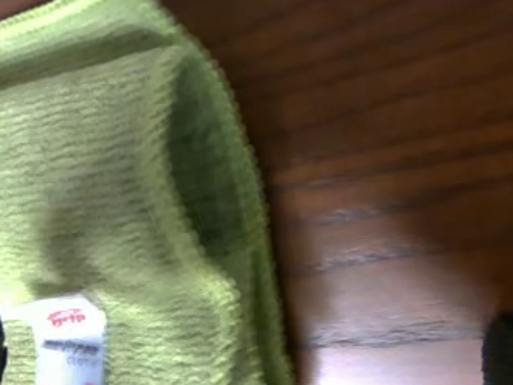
Query: Which direction of camera yaw, left or right, would take the fabric at (20,169) farther from the middle of the image?
Result: Right.
Query: Does the part of the fabric at (20,169) lie within pixel columns width / 2 to width?
Result: No.
